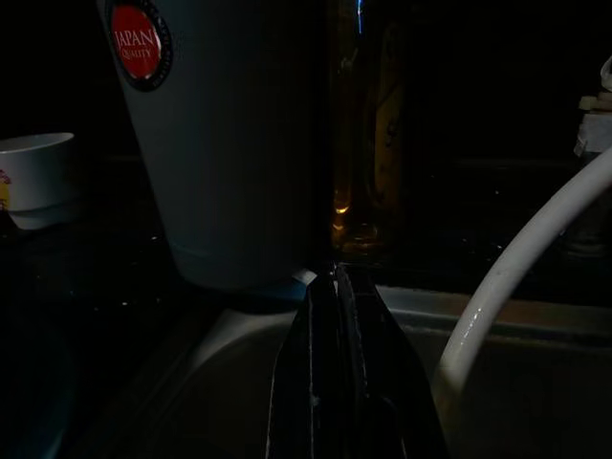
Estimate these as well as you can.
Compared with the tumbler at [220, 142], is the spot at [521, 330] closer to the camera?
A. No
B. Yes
A. No
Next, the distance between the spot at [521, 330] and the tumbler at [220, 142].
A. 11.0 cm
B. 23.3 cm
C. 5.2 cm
B. 23.3 cm
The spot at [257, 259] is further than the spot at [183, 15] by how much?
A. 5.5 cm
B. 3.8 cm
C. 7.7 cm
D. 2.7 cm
C. 7.7 cm
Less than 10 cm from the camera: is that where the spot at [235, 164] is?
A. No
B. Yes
A. No
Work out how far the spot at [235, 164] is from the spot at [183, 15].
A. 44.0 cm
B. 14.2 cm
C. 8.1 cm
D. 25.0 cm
C. 8.1 cm
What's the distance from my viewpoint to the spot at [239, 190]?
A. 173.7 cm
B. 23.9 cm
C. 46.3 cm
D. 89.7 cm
B. 23.9 cm
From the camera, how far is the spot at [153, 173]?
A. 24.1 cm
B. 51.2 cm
A. 24.1 cm
